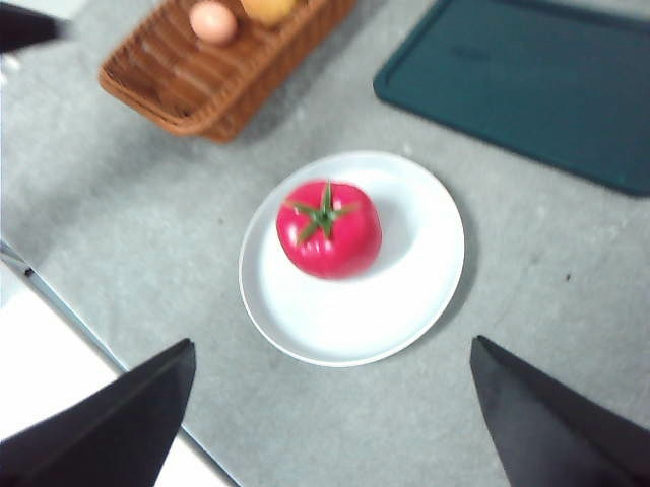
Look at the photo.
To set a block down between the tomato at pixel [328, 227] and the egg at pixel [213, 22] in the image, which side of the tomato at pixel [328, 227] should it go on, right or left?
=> Left.
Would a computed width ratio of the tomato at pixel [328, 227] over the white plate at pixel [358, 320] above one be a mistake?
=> Yes.
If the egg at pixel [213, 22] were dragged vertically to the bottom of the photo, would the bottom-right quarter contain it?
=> No.
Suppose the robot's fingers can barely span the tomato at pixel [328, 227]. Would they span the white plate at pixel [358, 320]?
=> No.
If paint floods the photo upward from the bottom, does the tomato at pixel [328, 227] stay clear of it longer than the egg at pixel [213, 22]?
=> No.
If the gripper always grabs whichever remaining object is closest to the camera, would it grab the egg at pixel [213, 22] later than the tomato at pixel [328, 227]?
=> Yes.
